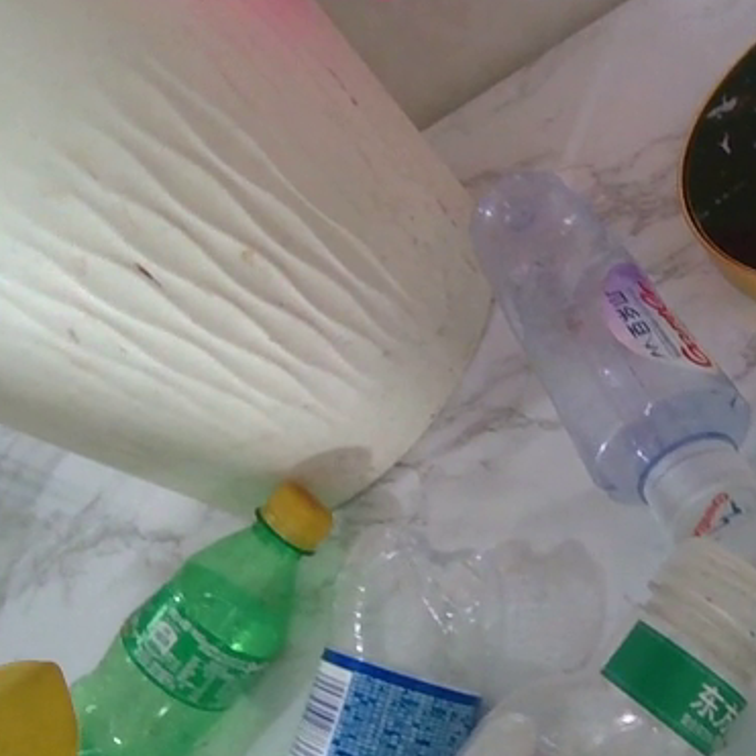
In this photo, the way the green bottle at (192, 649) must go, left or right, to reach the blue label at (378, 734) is right.
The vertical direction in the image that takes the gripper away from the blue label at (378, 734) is up.
